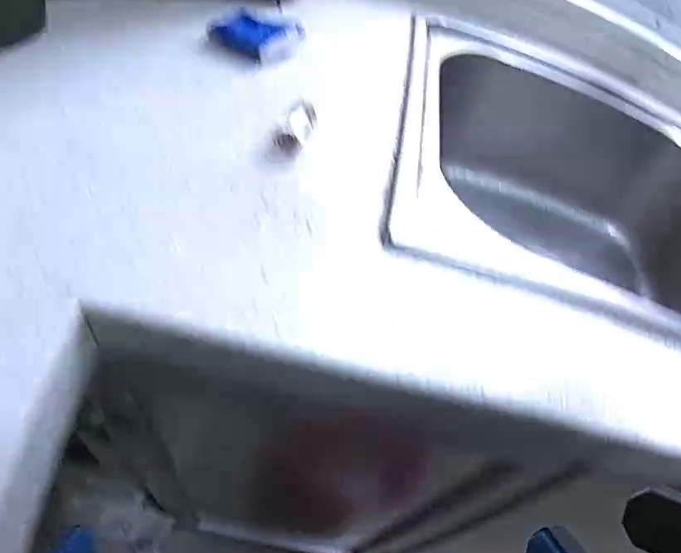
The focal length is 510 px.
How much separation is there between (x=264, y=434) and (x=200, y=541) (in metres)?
0.594

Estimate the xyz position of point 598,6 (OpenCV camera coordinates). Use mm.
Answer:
(361, -399, 576)

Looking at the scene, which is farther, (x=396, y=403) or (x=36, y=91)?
(x=36, y=91)

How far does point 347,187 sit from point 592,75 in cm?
47.9

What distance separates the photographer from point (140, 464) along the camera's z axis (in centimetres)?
50.1

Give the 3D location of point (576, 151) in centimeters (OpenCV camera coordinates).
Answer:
(30.5, -17.4, 59.9)

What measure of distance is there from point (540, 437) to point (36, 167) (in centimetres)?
35.5

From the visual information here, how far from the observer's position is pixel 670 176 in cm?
56.6

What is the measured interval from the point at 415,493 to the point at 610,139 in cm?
49.6

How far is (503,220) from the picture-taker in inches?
24.31

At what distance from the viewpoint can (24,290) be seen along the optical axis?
23.3cm

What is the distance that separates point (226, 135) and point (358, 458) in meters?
0.251

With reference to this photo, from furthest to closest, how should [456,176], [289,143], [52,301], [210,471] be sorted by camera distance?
[456,176]
[210,471]
[289,143]
[52,301]

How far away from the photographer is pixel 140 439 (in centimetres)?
41.3

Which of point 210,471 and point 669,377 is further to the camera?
point 210,471

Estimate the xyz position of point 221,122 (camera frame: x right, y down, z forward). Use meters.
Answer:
(-0.081, -0.112, 0.343)

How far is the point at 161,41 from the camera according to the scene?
1.355ft

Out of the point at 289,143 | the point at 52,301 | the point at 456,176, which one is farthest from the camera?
the point at 456,176

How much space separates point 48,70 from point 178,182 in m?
0.214

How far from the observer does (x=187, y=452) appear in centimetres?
43.0

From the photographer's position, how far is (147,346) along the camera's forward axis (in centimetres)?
25.0

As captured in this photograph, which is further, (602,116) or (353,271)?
(602,116)

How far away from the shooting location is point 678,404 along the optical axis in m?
0.266
